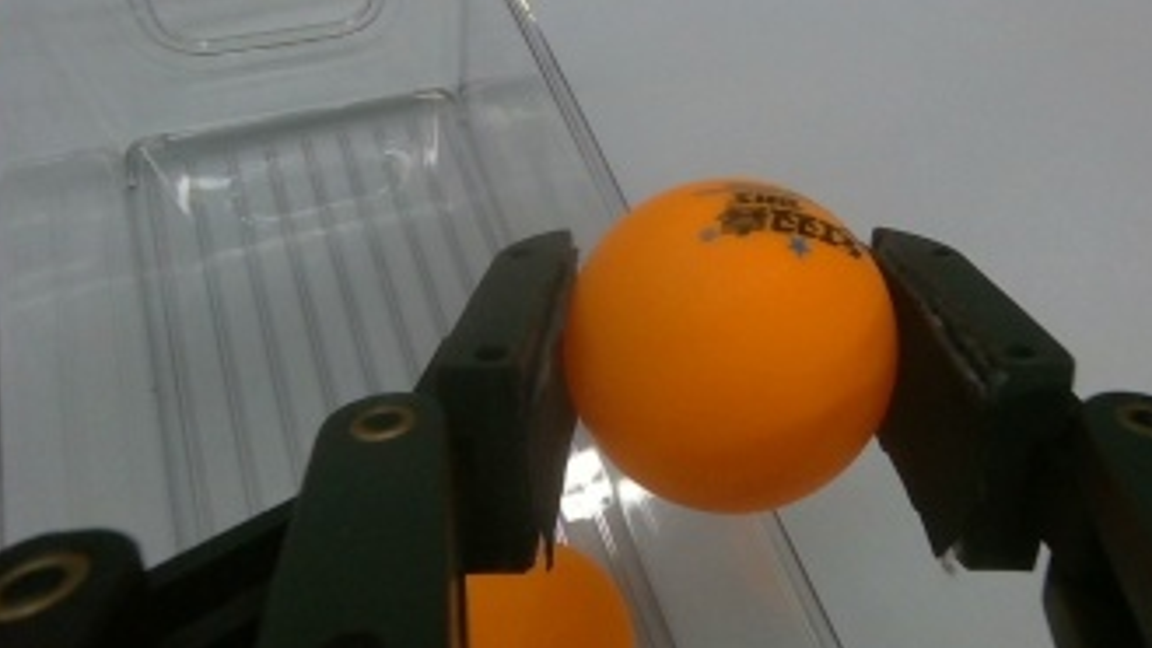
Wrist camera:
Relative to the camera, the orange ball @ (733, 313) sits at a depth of 6.7cm.
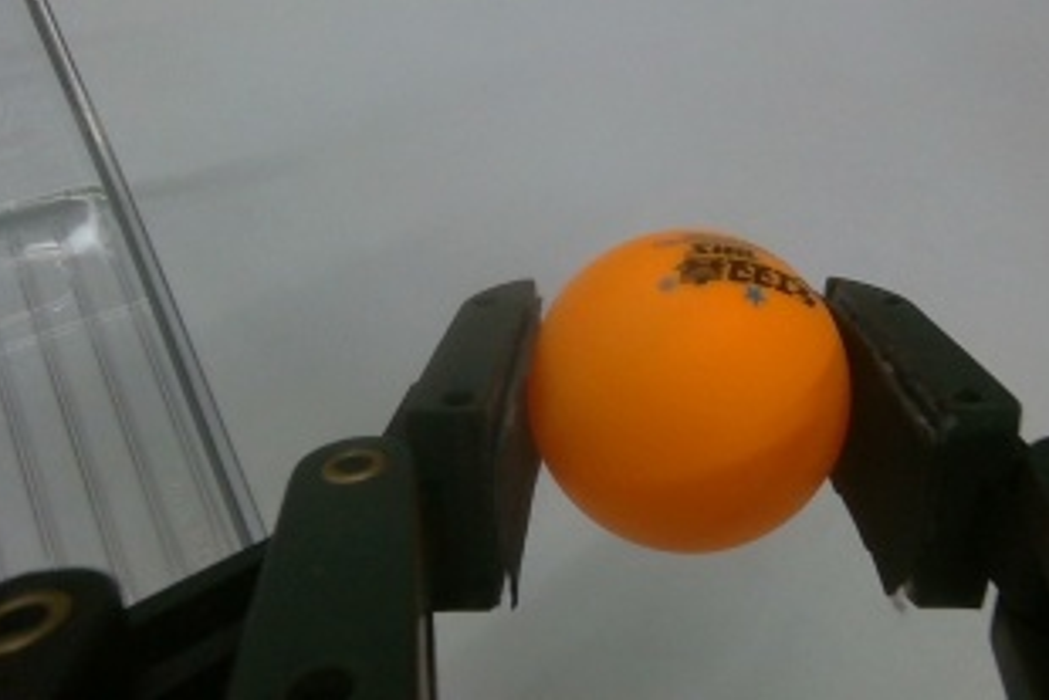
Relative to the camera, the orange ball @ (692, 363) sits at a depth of 6.7cm.
